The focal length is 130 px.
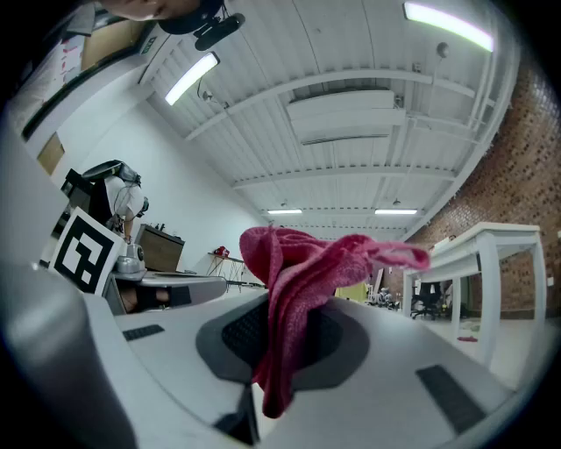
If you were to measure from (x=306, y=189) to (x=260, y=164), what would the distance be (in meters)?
1.387

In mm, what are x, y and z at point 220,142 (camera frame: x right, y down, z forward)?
(-1422, -1833, 2493)

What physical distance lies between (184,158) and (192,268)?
256.6 centimetres

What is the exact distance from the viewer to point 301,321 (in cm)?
6.9

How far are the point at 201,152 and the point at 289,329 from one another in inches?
153.43

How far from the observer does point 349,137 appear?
172.1 centimetres

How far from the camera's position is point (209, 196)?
313.1cm

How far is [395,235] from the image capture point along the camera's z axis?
15.391 feet

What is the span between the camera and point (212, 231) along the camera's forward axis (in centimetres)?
324.3

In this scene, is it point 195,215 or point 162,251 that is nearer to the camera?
point 162,251

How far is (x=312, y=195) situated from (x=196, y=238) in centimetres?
328.5

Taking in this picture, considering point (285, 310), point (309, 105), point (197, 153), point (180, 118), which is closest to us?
point (285, 310)

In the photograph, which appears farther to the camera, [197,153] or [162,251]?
[197,153]

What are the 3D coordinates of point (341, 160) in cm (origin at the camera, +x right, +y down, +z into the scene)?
(117.3, -132.4, 245.6)

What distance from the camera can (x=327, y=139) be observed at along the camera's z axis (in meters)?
1.863

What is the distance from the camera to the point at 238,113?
185.8 centimetres

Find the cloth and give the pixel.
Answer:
(302, 281)

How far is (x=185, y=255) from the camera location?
2.546 meters
